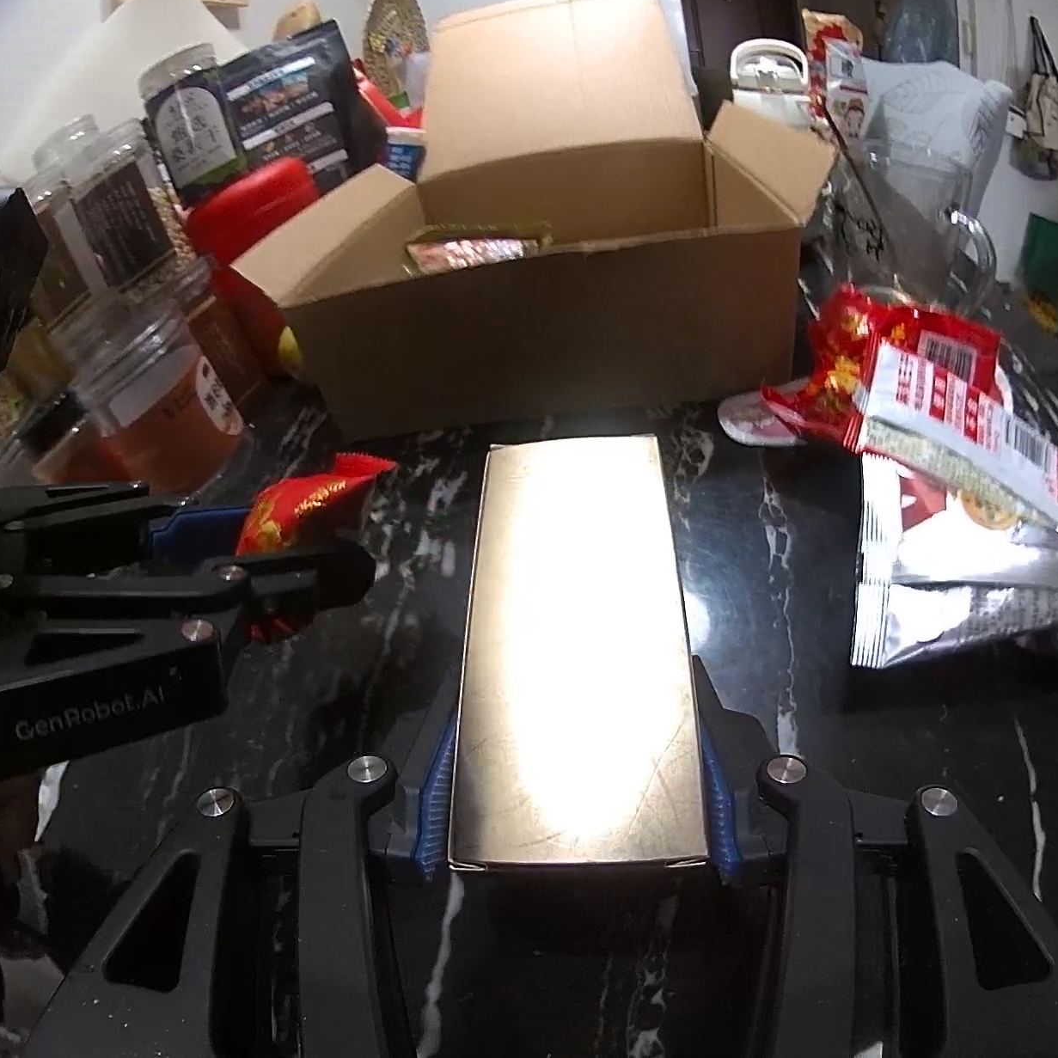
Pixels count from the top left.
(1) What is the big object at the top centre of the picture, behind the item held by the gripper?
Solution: It is an open cardboard box.
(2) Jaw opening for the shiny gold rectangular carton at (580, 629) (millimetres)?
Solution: 47 millimeters
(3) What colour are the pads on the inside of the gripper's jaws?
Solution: Blue
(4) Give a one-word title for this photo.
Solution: Packing
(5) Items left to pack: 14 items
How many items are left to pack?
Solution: There are 14 items left to pack.
